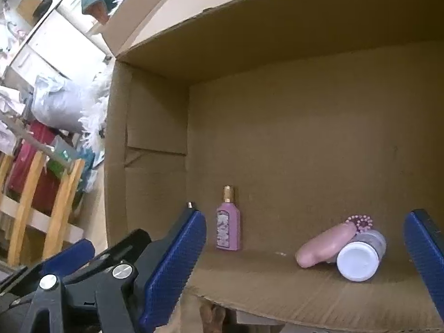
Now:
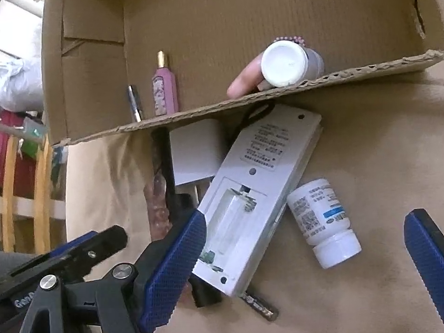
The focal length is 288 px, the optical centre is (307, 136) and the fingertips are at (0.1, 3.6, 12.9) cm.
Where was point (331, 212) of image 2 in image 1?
out of view
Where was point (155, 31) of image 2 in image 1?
[220, 155]
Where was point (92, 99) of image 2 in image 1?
[152, 215]
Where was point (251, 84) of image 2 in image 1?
[321, 260]
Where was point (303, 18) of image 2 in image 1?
[374, 197]
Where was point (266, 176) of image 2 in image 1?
out of view
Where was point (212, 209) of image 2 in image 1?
out of view
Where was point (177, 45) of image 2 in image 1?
[245, 183]
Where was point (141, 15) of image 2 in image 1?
[207, 132]
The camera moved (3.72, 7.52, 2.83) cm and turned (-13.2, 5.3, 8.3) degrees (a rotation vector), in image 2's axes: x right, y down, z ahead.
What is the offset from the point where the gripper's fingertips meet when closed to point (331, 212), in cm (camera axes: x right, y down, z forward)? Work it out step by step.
Same point in image 1: out of view, so can't triangulate
Depth by eye ≈ 14.9 cm
Right of the camera = (x - centre x) · depth / focal length = (331 - 307) · 14.9 / 288 = 1.2 cm
Down from the camera = (y - centre y) · depth / focal length = (212 - 136) · 14.9 / 288 = 3.9 cm
From the fingertips = (right, down, depth) - fingertips = (1.2, 3.9, 14.9) - (0.1, 3.6, 12.9) = (1.1, 0.3, 2.0) cm
Would the fingertips close on that exact spot? no
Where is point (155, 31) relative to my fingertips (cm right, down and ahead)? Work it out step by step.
Same point in image 1: (220, 155)
Lens distortion: too large to triangulate
Depth by eye ≈ 23.7 cm
Right of the camera ≈ -14.7 cm
Down from the camera ≈ -10.2 cm
From the fingertips = (right, down, depth) - fingertips = (-14.7, -10.2, 23.7) - (0.1, 3.6, 12.9) = (-14.8, -13.8, 10.8) cm
Would the fingertips close on that exact spot? no
